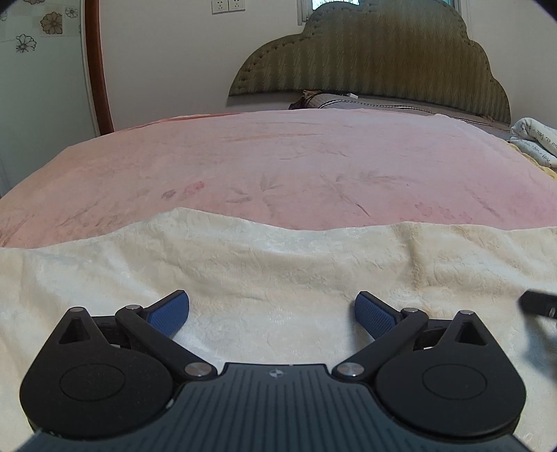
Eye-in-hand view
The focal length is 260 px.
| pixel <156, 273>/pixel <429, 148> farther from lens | pixel <429, 148> |
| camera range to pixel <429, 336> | 8 cm |
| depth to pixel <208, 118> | 56 cm |
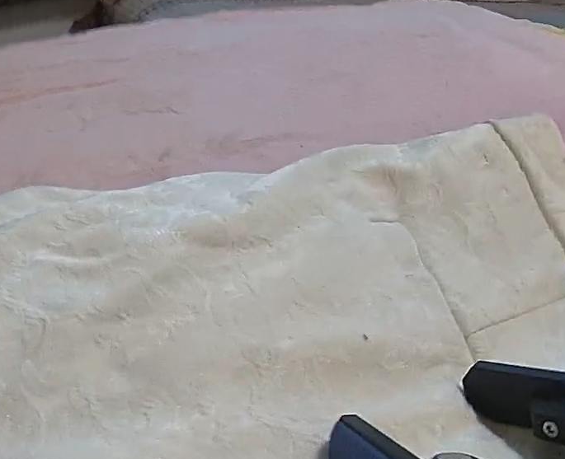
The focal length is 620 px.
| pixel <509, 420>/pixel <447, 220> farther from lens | pixel <447, 220> |
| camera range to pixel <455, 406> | 17 cm |
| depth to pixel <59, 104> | 45 cm |
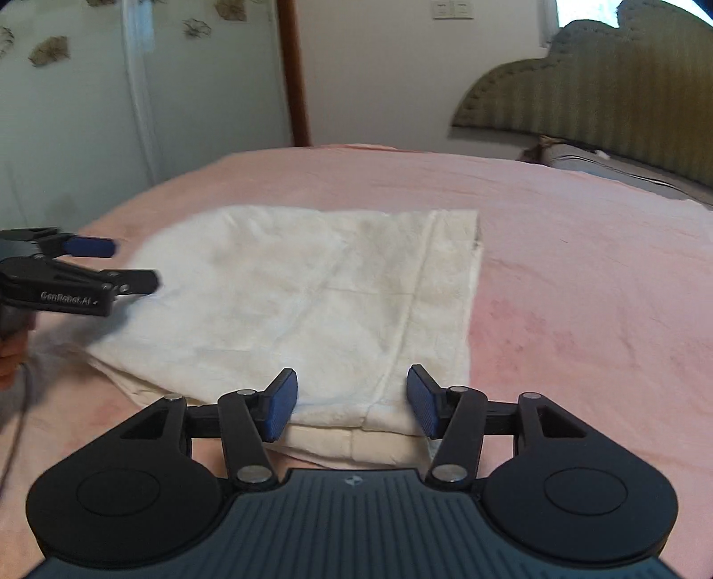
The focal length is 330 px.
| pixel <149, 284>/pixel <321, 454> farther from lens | pixel <149, 284> |
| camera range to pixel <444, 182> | 48 cm |
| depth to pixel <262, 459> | 6 cm |
